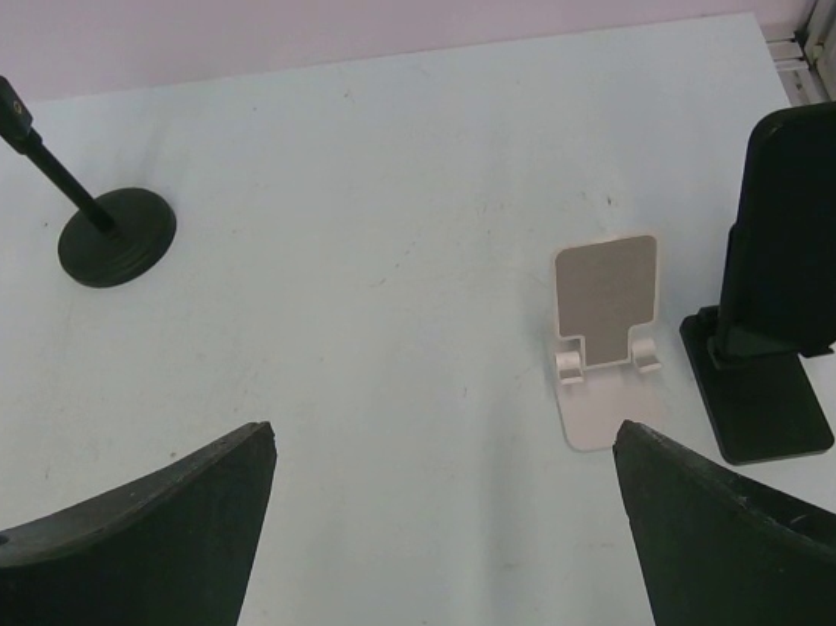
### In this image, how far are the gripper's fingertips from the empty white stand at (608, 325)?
I estimate 25.2 centimetres.

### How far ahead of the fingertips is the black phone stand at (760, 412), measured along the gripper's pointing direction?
14.5 centimetres from the fingertips.

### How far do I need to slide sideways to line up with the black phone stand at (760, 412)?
For the black phone stand at (760, 412): 21.1 centimetres to the right.

